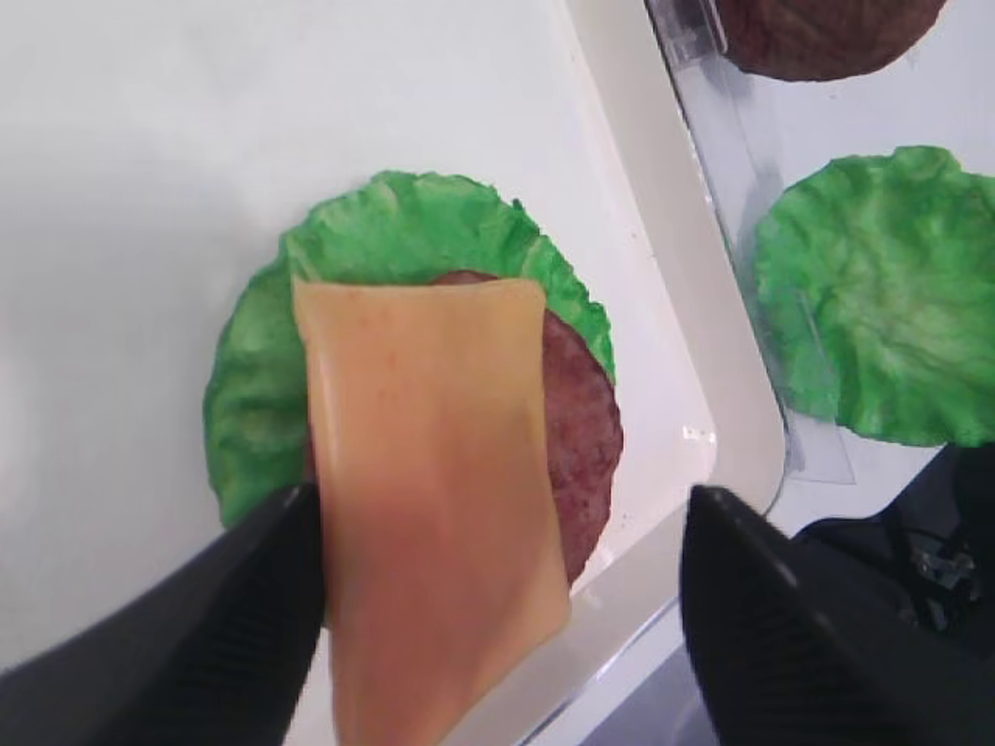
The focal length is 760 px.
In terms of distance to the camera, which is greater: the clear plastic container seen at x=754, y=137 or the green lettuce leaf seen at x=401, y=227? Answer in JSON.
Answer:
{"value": "clear plastic container"}
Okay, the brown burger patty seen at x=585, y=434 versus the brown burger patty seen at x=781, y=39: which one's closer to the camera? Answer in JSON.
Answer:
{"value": "brown burger patty seen at x=585, y=434"}
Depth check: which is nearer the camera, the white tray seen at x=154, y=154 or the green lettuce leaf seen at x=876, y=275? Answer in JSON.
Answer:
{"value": "white tray"}
